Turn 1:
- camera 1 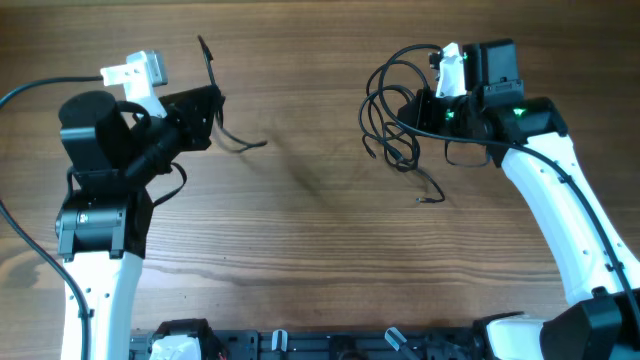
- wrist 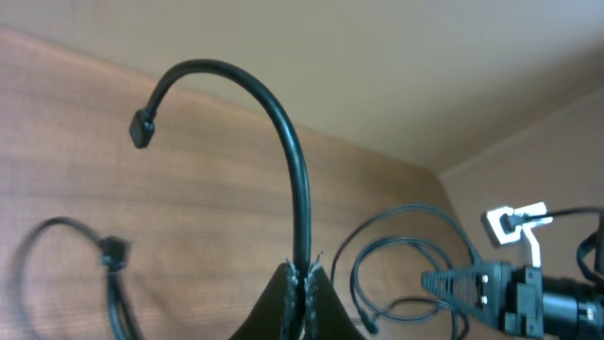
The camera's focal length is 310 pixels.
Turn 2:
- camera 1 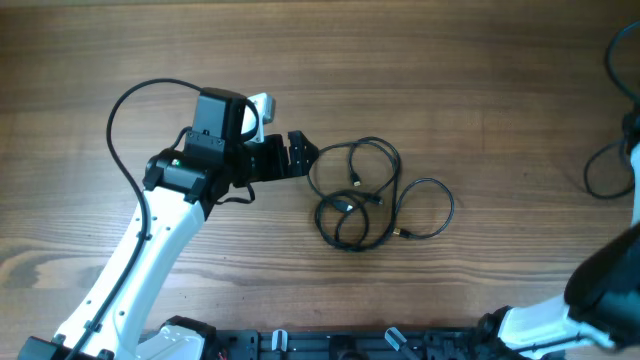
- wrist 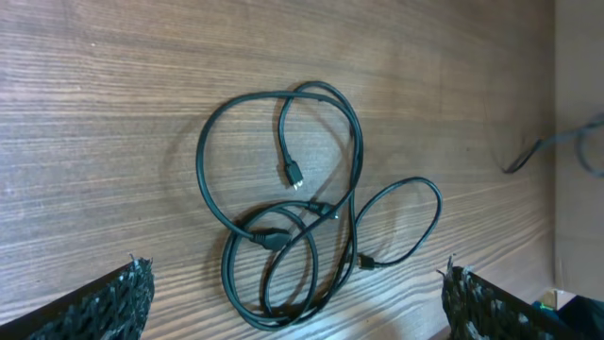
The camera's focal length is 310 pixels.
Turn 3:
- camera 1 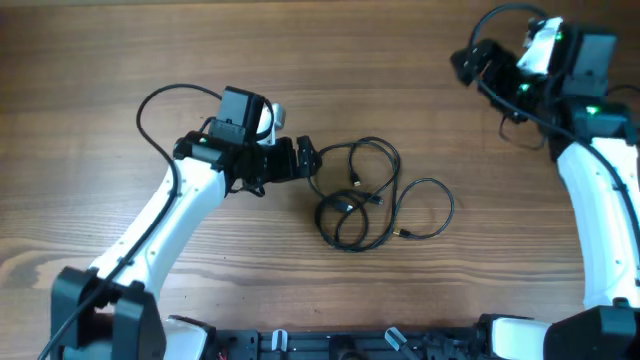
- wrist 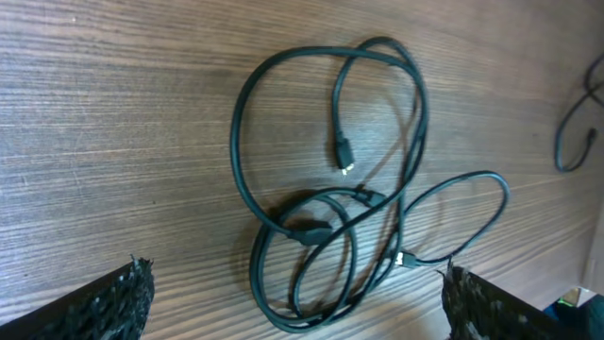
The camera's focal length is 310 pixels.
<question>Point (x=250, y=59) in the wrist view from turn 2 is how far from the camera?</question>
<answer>Around 28.1 cm</answer>
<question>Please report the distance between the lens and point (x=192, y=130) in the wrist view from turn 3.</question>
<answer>Around 18.6 cm</answer>
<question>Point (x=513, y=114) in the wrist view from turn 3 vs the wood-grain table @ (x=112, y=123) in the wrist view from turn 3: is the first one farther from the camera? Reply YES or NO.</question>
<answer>YES</answer>
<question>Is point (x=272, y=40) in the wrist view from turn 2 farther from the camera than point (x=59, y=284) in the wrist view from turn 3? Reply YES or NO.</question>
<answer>YES</answer>
